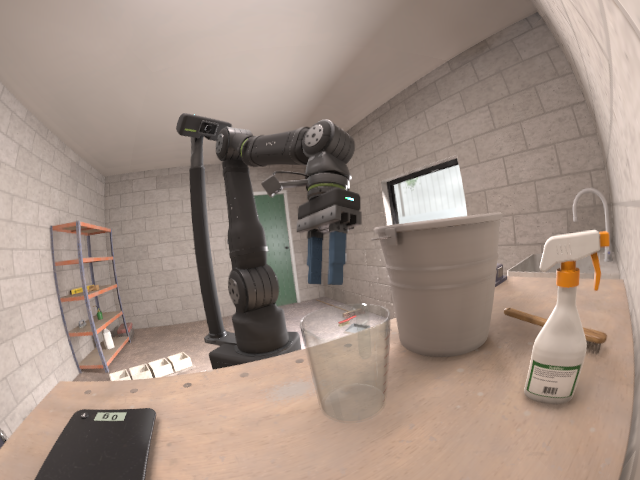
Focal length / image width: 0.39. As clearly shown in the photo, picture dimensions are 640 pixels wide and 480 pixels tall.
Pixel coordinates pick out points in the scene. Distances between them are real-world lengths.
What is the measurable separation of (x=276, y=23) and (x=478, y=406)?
2.00m

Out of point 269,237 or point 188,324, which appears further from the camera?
point 269,237

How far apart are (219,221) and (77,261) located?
2.43m

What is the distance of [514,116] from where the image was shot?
4.172 feet

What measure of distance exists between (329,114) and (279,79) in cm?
97.4

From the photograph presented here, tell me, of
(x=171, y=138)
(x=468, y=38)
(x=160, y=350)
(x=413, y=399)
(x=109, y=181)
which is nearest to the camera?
(x=413, y=399)

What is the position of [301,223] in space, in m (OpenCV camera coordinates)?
(-0.030, -0.027, 0.402)

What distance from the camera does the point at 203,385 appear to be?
1.251 ft

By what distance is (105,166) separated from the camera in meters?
2.64

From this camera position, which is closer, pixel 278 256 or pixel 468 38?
pixel 468 38

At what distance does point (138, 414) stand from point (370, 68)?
8.323ft

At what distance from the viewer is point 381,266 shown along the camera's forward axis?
301.5cm

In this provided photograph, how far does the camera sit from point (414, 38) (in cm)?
139.4

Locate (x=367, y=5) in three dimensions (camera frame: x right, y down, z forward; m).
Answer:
(0.309, -1.527, 1.079)

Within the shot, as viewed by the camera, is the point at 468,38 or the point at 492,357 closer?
the point at 492,357

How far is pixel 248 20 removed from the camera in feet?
3.68

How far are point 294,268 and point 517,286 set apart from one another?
3.91 metres

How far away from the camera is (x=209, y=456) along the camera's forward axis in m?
0.20

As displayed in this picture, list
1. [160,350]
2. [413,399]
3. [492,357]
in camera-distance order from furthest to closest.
1. [160,350]
2. [492,357]
3. [413,399]

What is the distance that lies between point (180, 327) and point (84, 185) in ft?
8.51

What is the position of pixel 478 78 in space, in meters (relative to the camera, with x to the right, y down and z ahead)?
(1.306, -1.331, 1.441)

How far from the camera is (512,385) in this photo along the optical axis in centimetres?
24.5

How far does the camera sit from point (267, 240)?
13.830 ft
